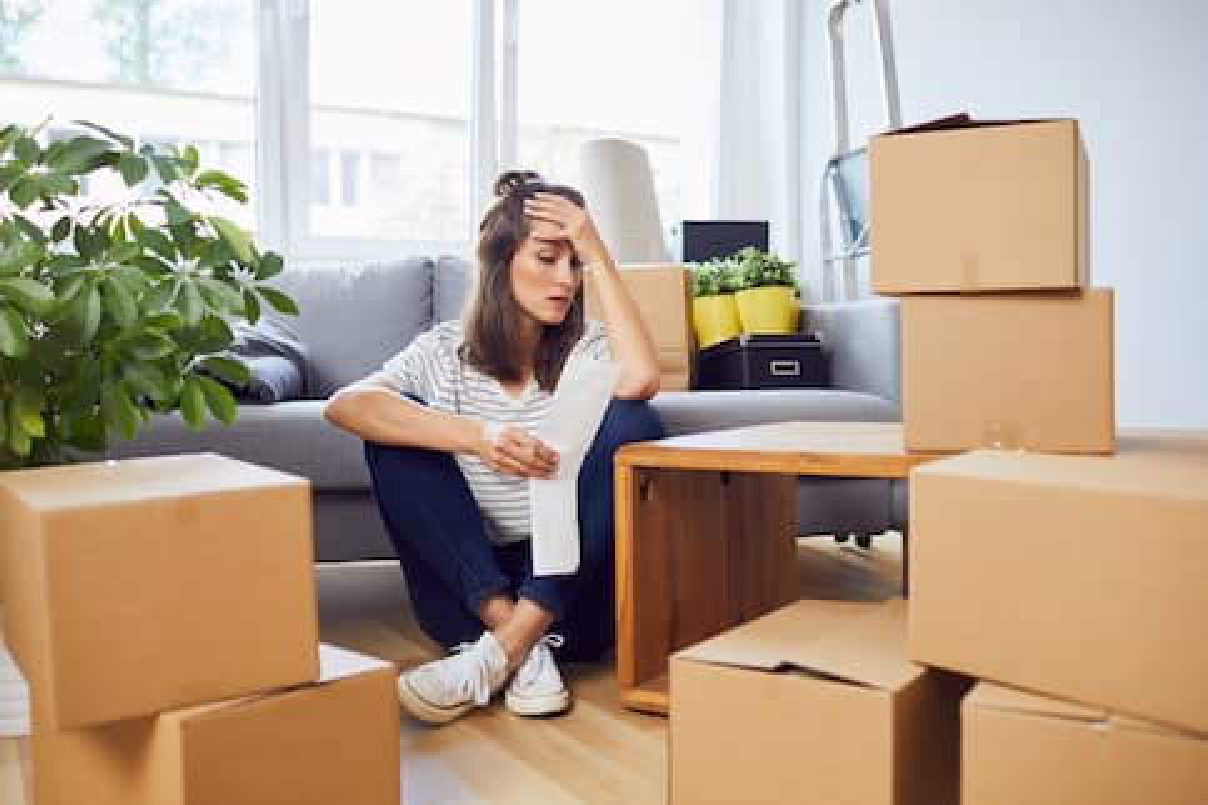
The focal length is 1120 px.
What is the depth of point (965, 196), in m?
1.334
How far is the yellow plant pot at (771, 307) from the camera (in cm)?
262.5
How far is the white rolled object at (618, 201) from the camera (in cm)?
314.5
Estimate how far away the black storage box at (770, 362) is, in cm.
248.0
